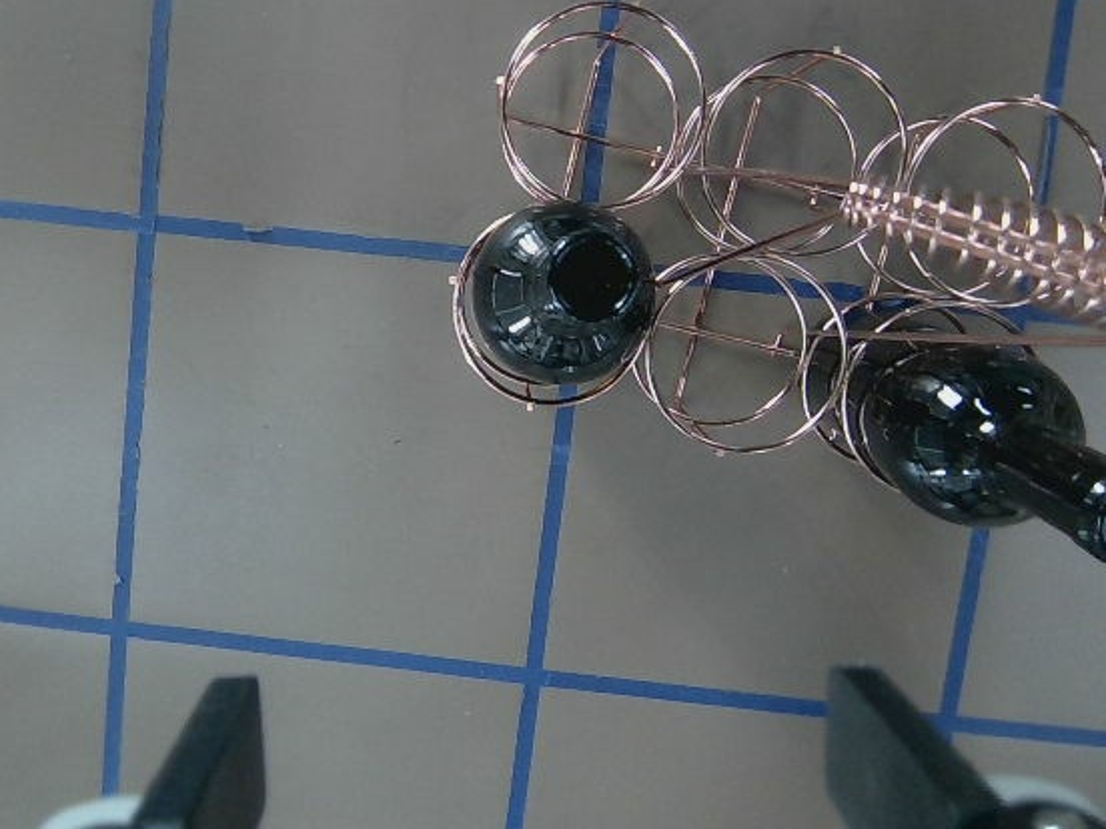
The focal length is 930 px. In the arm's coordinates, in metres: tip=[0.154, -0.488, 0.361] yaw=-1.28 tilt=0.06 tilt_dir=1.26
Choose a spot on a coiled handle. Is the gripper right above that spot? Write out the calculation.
Coiled handle: at (978, 231)
Where the gripper would land: (527, 415)
Gap right in the picture ≈ 0.091 m
Gap up in the picture ≈ 0.079 m
Picture right, in the arm's axes = (cos(yaw), sin(yaw)) = (cos(-1.28), sin(-1.28)) = (0.287, -0.958)
Picture up, in the arm's axes = (-sin(yaw), cos(yaw)) = (0.958, 0.287)
Move = gap right × picture right + gap up × picture up = 0.091 × (0.287, -0.958) + 0.079 × (0.958, 0.287) = (0.102, -0.065) m
Target = tip + move = (0.154, -0.488) + (0.102, -0.065) = (0.256, -0.553) m
Length of the move = √(0.102² + (-0.065)²) = 0.121 m
Lined up (within 0.02 m)? 0.121 ≥ 0.02, so no
